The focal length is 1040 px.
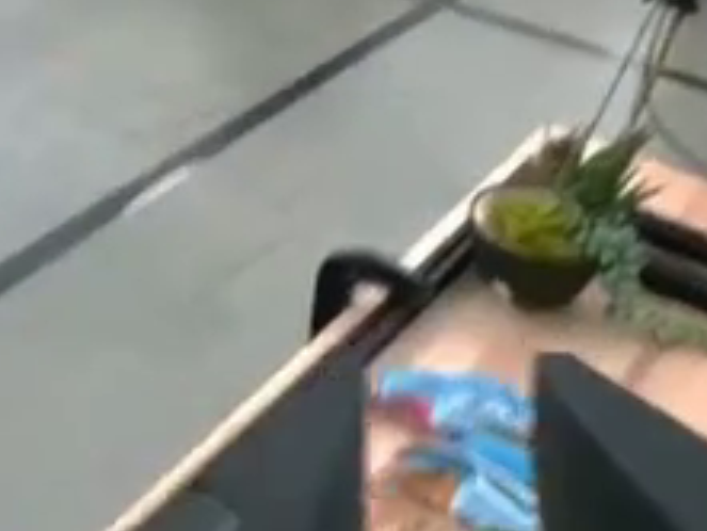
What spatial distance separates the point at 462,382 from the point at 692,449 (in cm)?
57.2

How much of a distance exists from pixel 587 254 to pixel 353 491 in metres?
0.64

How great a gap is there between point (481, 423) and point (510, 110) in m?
2.15

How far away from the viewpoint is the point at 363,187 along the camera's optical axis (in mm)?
2377

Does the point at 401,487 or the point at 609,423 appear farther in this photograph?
the point at 401,487

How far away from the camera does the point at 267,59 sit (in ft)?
9.33

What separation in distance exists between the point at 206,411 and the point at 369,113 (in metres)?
1.09

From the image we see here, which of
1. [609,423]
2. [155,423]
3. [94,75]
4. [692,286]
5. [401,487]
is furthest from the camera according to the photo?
[94,75]

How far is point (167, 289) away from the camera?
6.713 feet

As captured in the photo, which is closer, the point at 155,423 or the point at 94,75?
the point at 155,423

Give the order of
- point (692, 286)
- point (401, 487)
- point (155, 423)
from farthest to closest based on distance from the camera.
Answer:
point (155, 423) > point (692, 286) > point (401, 487)

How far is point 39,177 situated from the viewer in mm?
2330

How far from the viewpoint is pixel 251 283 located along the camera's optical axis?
81.82 inches

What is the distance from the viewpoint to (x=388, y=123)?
102.84 inches

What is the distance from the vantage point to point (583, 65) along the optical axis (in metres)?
2.93

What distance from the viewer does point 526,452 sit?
0.61m

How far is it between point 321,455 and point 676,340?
683mm

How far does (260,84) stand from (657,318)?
83.18 inches

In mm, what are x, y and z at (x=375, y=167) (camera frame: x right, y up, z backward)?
(52, 232, -2443)

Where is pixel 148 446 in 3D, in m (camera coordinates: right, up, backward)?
(-0.337, -0.296, -1.724)

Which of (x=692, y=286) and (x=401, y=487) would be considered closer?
(x=401, y=487)

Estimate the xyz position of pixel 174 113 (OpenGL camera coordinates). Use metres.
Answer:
(-0.449, 0.382, -2.581)

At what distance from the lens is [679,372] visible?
0.70m
